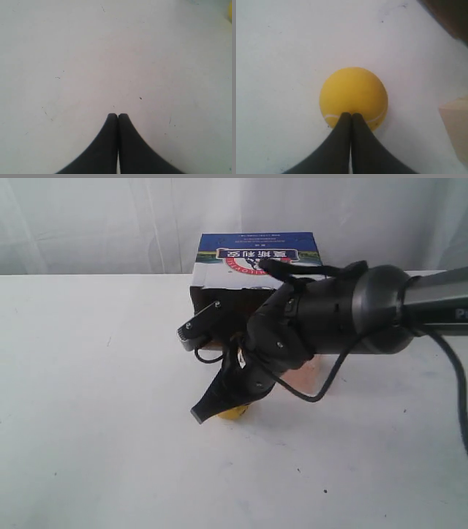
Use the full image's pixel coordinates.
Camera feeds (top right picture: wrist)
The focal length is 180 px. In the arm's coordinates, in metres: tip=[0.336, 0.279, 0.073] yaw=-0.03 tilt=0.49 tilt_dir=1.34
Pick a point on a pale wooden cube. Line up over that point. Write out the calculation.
Pale wooden cube: at (455, 123)
Where the gripper would land: (343, 118)
Gap right in the picture ≈ 0.109 m
Gap up in the picture ≈ -0.002 m
Picture right, in the arm's axes = (cos(yaw), sin(yaw)) = (cos(-0.03), sin(-0.03)) = (1.000, -0.030)
Picture up, in the arm's axes = (-sin(yaw), cos(yaw)) = (0.030, 1.000)
Move = gap right · picture right + gap up · picture up = 0.109 · (1.000, -0.030) + (-0.002) · (0.030, 1.000) = (0.109, -0.005) m
New position = tip + move = (0.336, 0.279) + (0.109, -0.005) = (0.445, 0.274) m
Distance to move = √(0.109² + (-0.005)²) = 0.109 m
Lined up to begin with (within 0.02 m)? 0.109 ≥ 0.02, so no
